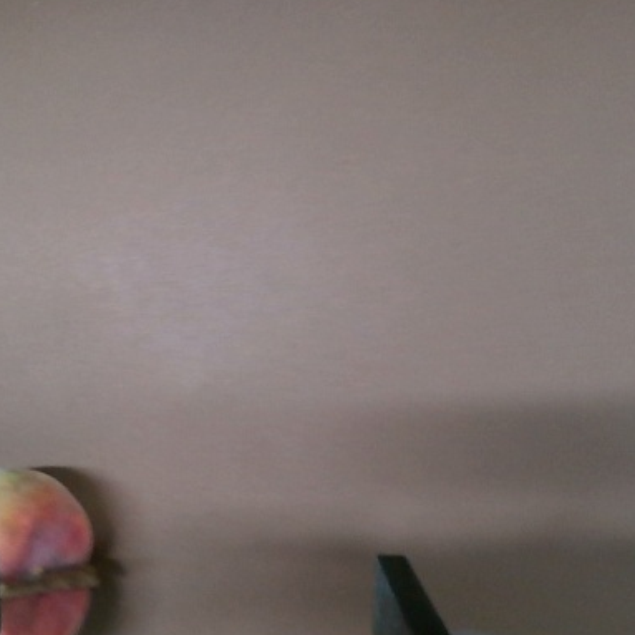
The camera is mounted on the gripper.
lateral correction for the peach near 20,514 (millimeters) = left 65
